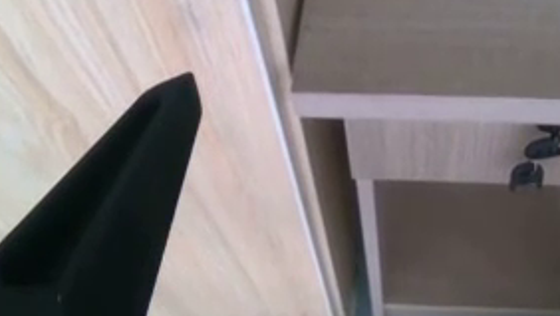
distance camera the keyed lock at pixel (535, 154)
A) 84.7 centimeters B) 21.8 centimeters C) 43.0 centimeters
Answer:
C) 43.0 centimeters
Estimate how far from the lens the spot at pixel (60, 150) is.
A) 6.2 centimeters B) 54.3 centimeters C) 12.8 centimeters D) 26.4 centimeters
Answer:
B) 54.3 centimeters
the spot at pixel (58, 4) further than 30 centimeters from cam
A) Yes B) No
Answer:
A) Yes
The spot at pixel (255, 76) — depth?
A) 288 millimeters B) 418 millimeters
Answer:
B) 418 millimeters
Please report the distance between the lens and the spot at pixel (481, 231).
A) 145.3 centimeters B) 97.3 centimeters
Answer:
B) 97.3 centimeters
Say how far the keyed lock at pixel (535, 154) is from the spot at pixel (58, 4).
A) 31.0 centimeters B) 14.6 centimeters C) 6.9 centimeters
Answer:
A) 31.0 centimeters
